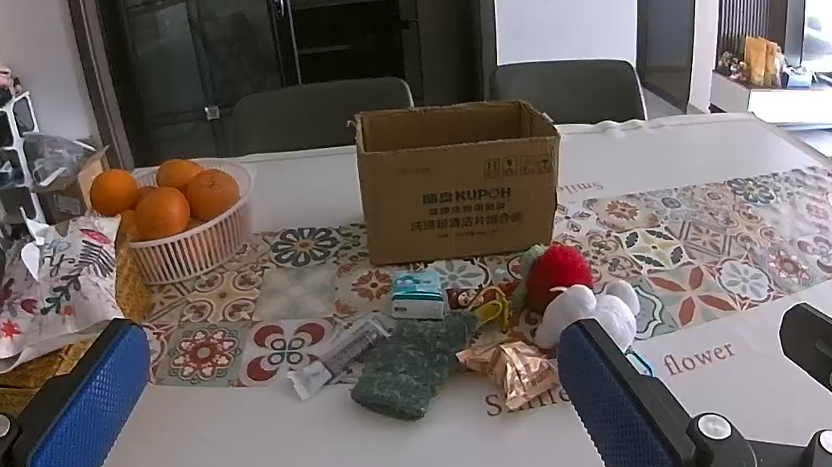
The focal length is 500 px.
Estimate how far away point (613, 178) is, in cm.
73.4
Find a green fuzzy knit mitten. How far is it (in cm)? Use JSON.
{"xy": [405, 370], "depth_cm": 42.5}
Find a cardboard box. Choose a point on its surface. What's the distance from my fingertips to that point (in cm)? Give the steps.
Where the fingertips would meet: at (352, 311), depth ≈ 13.1 cm
Cardboard box: at (463, 178), depth ≈ 54.7 cm
Forward = object depth − fingertip depth = 54.7 − 13.1 = 41.6 cm
Right of the fingertips ≈ 12.5 cm
Down from the fingertips ≈ -4.0 cm
Total distance = √(forward² + right² + down²) = √(41.6² + 12.5² + (-4.0)²) = 43.6 cm
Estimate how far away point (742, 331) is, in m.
0.399
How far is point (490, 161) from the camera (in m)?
0.537
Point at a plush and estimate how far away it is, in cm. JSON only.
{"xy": [615, 309], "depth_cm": 41.0}
